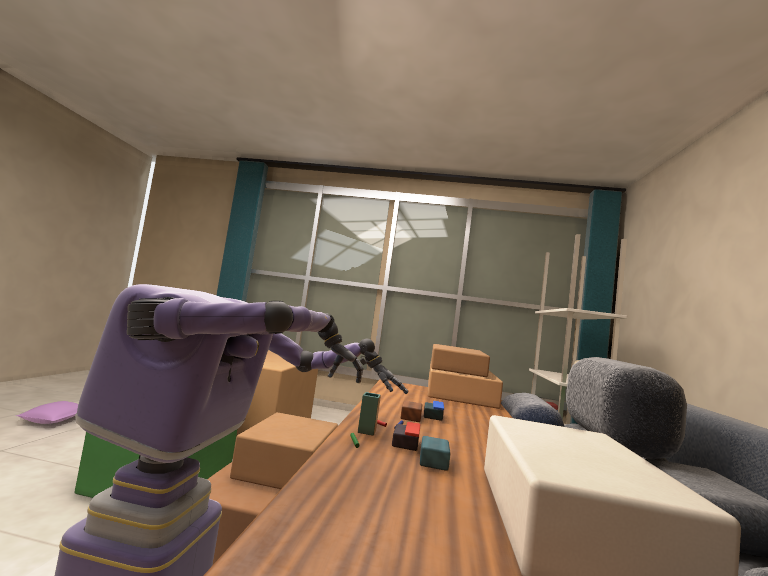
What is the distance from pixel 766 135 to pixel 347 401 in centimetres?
434.0

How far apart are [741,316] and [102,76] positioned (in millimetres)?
5432

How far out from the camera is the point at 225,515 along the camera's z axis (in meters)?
1.619

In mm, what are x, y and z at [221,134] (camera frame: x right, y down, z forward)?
(-1872, -1769, 4204)

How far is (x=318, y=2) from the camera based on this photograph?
2195mm

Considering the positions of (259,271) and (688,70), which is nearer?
(688,70)

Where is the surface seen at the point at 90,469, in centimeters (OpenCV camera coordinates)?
(-162.3, 100.4, 201.8)

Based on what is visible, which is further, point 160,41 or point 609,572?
point 160,41

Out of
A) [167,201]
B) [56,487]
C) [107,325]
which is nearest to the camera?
[107,325]

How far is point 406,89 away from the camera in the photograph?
9.557ft

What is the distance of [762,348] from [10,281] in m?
6.313

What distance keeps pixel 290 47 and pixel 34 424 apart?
11.416ft

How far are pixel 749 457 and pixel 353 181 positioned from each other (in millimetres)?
4292

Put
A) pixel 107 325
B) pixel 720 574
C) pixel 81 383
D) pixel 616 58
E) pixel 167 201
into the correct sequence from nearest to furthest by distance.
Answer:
pixel 720 574, pixel 107 325, pixel 616 58, pixel 81 383, pixel 167 201

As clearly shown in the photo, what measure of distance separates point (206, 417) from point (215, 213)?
177.41 inches

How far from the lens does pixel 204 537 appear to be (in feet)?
3.869

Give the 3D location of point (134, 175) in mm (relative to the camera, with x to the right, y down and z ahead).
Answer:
(-3444, -1553, 5036)

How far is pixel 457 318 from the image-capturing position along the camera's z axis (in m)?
4.317

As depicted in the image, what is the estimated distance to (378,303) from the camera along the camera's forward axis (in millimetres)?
4555

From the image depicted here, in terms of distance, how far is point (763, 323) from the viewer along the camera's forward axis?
2.227 metres

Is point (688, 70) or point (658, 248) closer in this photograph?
point (688, 70)

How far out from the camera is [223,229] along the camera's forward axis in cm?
491.9

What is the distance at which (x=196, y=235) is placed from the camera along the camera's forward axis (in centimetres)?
496.2
